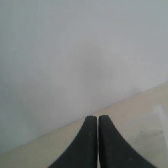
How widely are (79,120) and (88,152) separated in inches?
29.53

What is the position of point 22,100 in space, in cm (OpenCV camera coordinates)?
(-24.9, 6.6, 82.2)

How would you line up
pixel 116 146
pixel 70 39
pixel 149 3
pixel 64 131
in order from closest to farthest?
pixel 116 146, pixel 149 3, pixel 70 39, pixel 64 131

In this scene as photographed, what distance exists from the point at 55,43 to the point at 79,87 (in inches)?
7.24

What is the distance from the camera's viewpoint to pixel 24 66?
74.3cm

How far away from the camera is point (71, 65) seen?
71.0cm

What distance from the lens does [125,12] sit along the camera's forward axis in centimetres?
59.5

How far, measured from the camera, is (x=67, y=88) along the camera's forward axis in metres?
0.763

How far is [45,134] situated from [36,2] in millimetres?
544

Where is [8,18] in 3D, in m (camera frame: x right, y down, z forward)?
(-0.246, -0.214, 0.660)

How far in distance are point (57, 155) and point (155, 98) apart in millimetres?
375

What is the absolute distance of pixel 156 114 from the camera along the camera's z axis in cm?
47.4

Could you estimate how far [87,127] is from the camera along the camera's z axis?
10.1cm

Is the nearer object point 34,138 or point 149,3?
point 149,3

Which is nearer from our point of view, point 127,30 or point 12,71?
point 127,30

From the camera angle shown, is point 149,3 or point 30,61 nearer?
point 149,3

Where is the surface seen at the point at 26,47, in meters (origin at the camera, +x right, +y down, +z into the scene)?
(-0.202, -0.127, 0.704)

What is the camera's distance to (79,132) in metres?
0.096

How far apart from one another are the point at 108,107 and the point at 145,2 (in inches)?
15.72

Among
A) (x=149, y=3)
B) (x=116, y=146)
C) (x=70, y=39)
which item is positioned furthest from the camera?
(x=70, y=39)

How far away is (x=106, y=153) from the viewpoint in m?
0.080

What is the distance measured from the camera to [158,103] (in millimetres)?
615

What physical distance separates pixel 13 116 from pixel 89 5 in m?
0.565
